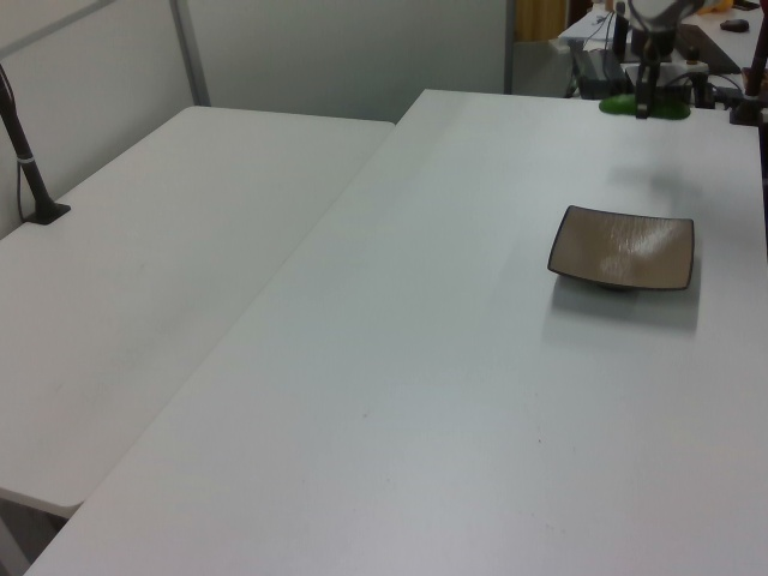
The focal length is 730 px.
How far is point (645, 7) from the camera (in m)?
1.140
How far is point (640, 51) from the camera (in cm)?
131.5
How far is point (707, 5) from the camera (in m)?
1.161
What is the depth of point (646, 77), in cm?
132.2
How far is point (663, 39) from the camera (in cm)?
128.7
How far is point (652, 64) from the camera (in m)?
1.319
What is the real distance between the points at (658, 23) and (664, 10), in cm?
3.0
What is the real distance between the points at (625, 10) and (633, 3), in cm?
16.2
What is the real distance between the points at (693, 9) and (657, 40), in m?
0.146
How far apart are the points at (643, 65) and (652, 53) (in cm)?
2.6
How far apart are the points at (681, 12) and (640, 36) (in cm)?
17.9
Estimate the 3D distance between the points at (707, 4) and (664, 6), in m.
0.093
